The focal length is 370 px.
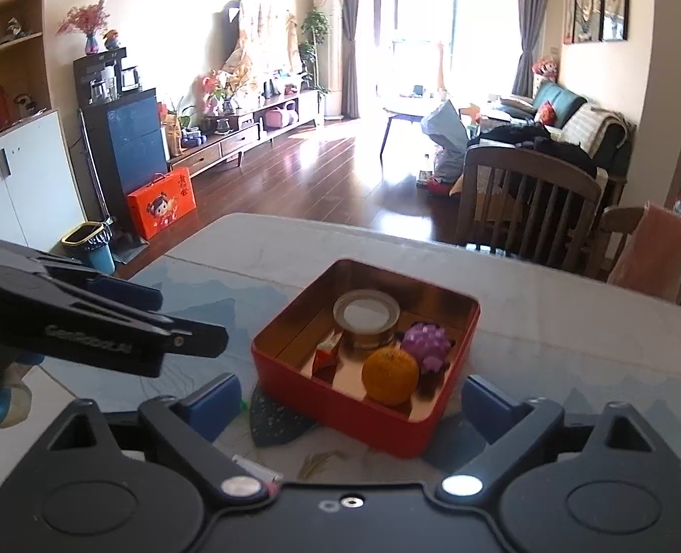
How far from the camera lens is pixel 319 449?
1.036ft

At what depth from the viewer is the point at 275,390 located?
13.80 inches

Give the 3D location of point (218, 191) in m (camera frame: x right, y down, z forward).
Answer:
(-0.943, -0.658, 2.735)

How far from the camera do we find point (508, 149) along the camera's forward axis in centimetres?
102.9

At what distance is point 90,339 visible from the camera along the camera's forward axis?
0.393 feet

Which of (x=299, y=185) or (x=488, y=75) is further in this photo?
(x=488, y=75)

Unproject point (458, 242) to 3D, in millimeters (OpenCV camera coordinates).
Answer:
(404, -118, 1239)

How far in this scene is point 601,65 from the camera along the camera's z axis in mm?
1851

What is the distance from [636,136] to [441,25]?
3.37 metres

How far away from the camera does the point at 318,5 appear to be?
143.51 inches

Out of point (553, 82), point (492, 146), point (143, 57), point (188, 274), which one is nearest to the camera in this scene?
point (188, 274)

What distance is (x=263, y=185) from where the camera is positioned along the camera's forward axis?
9.213 feet

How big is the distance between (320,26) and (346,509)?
467.2 centimetres

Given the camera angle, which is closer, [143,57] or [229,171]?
[143,57]

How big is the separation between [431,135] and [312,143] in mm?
1812

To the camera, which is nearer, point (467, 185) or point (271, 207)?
point (467, 185)

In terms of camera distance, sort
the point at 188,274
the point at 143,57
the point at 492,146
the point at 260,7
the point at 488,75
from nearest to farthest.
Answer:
the point at 188,274 → the point at 492,146 → the point at 143,57 → the point at 260,7 → the point at 488,75

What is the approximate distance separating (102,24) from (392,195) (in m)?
2.34

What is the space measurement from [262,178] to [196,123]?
771 mm

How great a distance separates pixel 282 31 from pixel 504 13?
2.55 metres

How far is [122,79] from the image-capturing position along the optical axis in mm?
1842

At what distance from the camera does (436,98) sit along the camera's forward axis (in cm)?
350.1

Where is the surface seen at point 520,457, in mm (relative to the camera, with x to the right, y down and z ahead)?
(36, 36, 62)
